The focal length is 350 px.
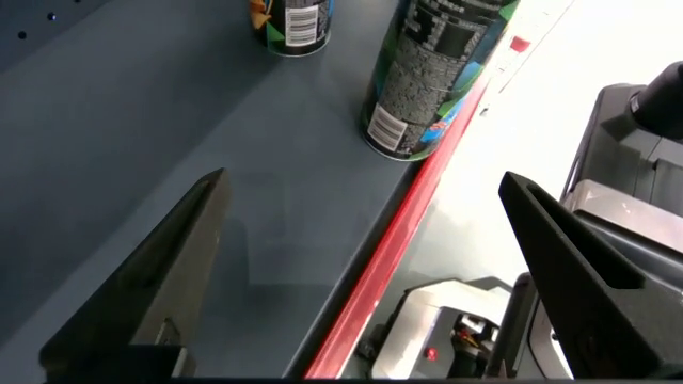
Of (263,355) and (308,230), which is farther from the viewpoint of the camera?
(308,230)

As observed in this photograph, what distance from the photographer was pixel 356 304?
0.217 meters

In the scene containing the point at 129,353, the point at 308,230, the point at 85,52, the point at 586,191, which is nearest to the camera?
the point at 129,353

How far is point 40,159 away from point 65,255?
0.238 ft

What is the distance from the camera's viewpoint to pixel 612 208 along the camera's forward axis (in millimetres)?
426

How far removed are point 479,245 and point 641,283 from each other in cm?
115.0

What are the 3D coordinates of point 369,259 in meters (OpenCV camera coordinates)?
(0.018, 0.039, 0.232)

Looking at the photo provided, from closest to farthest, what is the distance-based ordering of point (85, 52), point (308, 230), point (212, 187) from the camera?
point (212, 187) < point (308, 230) < point (85, 52)

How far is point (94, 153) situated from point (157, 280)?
0.205 metres

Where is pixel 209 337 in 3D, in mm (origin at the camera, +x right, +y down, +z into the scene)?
(-74, 76, 195)

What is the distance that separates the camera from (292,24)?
0.263 m

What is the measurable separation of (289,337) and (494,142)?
145.4 centimetres

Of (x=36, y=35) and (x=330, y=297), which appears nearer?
(x=330, y=297)

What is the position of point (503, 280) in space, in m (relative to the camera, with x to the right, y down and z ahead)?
(0.492, 0.242, 1.071)

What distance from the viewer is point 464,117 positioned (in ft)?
0.988

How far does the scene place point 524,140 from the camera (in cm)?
146.1

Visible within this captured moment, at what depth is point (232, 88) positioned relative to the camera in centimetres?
27.0

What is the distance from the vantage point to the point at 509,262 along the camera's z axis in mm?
1105

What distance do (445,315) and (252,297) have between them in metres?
0.908

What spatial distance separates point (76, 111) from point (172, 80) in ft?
0.223

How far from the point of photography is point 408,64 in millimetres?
190

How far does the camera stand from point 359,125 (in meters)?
0.270

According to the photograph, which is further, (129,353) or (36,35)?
(36,35)
